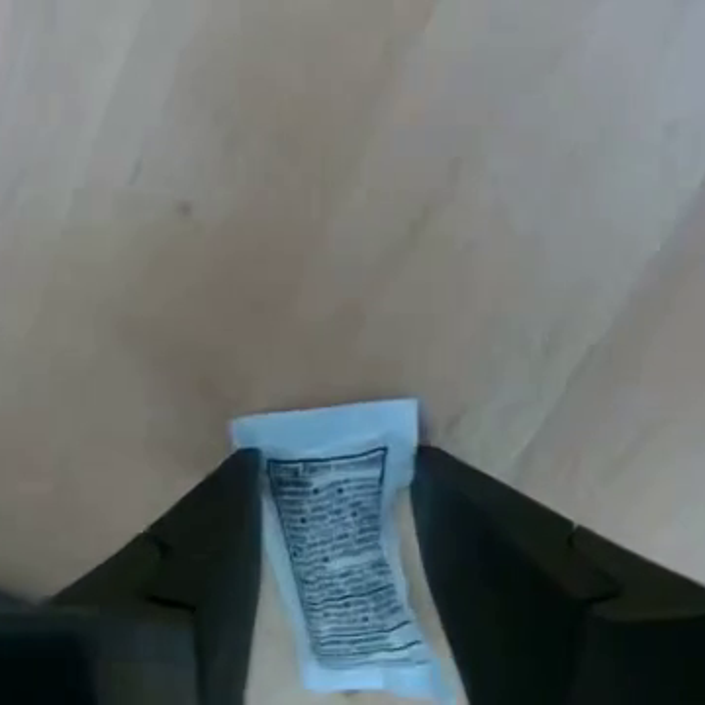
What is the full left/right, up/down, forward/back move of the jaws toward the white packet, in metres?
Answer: It's 0.000 m to the right, 0.008 m up and 0.007 m back.
